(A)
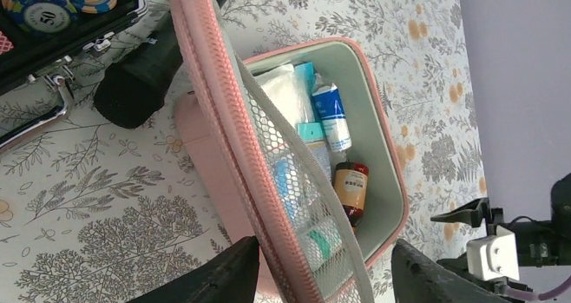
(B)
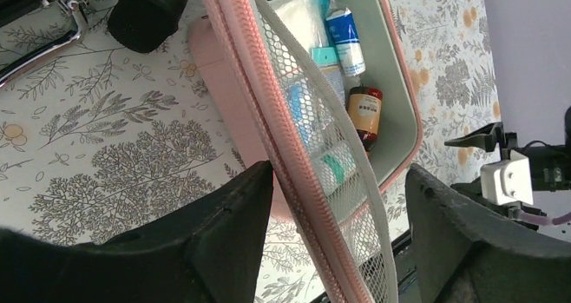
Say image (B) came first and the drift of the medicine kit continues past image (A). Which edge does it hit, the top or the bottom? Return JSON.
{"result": "the bottom"}
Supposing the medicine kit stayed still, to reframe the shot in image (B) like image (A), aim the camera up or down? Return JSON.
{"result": "up"}
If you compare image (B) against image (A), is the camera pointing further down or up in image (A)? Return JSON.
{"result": "up"}
